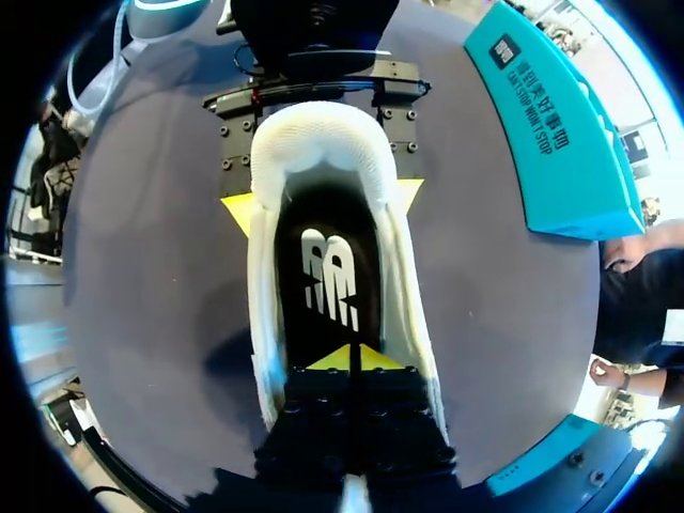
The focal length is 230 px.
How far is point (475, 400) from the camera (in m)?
0.19
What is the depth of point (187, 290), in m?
0.14
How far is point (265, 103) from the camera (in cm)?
10.3
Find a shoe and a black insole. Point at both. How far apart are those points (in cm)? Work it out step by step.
Shoe: at (333, 282), depth ~ 12.1 cm
Black insole: at (328, 216), depth ~ 11.7 cm
Gap in the image plane ~ 3.5 cm
Depth gap = 12.1 - 11.7 = 0.4 cm
Distance = sqrt(gap in the image plane**2 + depth gap**2) = sqrt(3.5**2 + 0.4**2) = 3.5 cm
